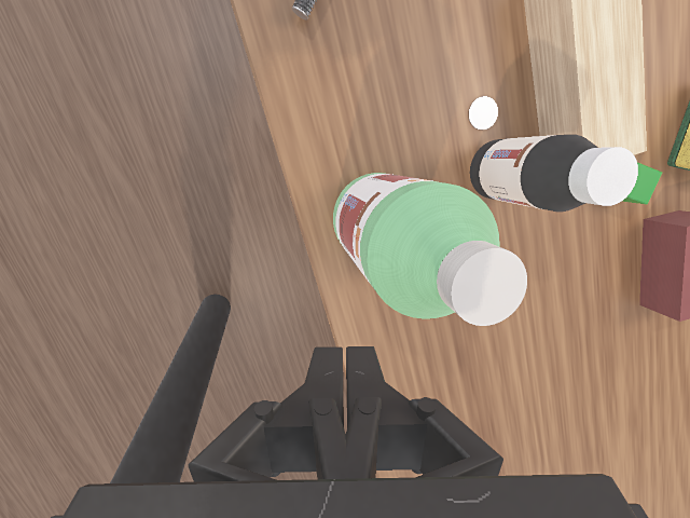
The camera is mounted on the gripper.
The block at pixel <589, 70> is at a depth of 9.8 in.
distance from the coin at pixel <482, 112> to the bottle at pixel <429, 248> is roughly 7.1 in
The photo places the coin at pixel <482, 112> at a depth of 11.2 in.
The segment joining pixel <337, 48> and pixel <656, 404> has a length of 18.5 in.
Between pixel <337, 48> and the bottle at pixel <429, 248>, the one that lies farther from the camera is pixel <337, 48>.
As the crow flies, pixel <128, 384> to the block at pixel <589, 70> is 54.0 in.
